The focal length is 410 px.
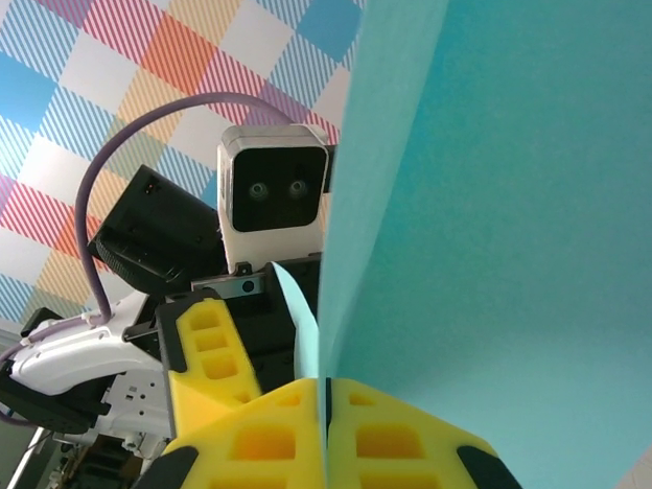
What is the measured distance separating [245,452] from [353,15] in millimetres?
711

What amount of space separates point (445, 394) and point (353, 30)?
0.658 meters

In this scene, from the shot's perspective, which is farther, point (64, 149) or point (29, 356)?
point (64, 149)

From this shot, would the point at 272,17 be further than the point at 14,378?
Yes

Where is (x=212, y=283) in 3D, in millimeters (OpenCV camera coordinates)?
(-53, 18, 191)

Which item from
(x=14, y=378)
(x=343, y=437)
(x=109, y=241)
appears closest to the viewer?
(x=343, y=437)

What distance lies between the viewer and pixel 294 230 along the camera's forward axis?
201 millimetres

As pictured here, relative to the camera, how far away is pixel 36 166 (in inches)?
24.33

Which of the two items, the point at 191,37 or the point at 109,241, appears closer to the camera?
the point at 109,241

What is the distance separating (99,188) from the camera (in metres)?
0.649

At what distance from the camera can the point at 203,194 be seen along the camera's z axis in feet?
2.283

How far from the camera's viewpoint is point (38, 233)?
26.09 inches

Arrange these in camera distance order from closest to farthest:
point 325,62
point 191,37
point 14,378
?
point 14,378 < point 191,37 < point 325,62

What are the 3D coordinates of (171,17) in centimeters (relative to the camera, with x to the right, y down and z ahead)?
(-22.5, -33.2, 59.3)

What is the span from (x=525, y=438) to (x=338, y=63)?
2.120 feet

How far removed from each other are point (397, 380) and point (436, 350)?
0.016 metres

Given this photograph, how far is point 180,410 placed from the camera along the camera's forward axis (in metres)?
0.127

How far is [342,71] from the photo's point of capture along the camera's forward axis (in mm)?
683

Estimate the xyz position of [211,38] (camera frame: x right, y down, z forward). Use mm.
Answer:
(-173, -312, 617)

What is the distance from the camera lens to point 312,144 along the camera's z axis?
0.174 m

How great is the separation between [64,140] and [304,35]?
1.330 ft

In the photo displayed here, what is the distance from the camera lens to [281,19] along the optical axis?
633 millimetres

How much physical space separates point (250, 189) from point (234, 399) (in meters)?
0.089
